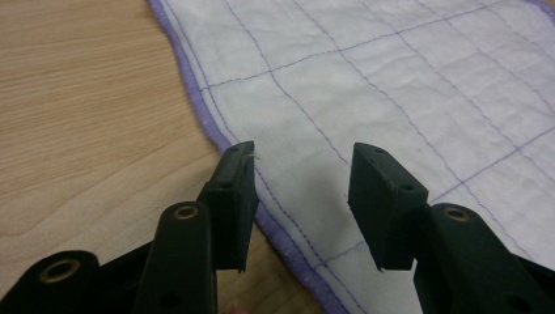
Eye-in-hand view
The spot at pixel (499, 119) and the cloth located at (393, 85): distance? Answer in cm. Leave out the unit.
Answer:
6.1
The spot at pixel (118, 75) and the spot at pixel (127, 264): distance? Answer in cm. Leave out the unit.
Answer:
11.3
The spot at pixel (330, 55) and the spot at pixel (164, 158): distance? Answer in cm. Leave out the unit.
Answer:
11.1
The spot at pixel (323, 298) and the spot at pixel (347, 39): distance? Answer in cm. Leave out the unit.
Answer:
14.8
